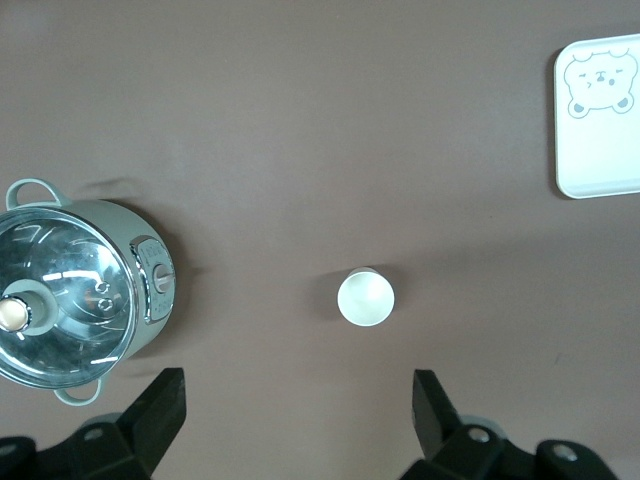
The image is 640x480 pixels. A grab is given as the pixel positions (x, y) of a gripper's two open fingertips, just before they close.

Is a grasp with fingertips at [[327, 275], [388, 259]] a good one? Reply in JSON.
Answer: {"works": false, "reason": "slips"}

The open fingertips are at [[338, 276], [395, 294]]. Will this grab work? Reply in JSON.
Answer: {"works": true}

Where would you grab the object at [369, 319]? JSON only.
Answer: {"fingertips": [[333, 299], [394, 284]]}

